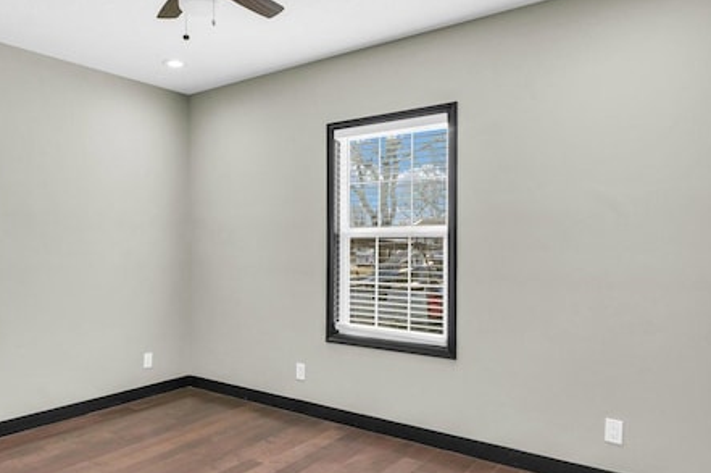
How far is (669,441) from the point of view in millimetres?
3067

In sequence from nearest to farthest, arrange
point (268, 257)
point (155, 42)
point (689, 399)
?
point (689, 399) < point (155, 42) < point (268, 257)

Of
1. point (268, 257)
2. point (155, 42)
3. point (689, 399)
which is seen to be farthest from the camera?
point (268, 257)

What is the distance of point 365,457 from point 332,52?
291 cm

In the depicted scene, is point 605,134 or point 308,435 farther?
point 308,435

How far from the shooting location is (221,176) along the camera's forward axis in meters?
5.00

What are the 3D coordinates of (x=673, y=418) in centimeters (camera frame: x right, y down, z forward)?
(163, 95, 306)

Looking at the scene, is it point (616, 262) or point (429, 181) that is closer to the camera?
point (616, 262)

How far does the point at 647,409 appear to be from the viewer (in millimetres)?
3122

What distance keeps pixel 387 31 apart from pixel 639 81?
157cm

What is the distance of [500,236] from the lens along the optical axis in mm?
3607

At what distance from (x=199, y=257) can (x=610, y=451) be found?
142 inches

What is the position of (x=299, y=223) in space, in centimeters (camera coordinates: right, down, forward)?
(-47, -10, 452)

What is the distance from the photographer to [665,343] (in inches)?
122

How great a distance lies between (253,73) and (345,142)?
1072 millimetres

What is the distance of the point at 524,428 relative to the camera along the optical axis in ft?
11.4

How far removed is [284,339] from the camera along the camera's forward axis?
180 inches

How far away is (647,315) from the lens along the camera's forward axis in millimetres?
3143

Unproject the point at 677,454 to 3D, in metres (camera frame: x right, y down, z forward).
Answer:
(1.65, 1.13, 3.05)

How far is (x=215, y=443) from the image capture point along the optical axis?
3.77 meters

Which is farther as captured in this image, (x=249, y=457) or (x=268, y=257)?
(x=268, y=257)

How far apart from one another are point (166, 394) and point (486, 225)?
10.6ft

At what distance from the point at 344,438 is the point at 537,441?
1.29 m
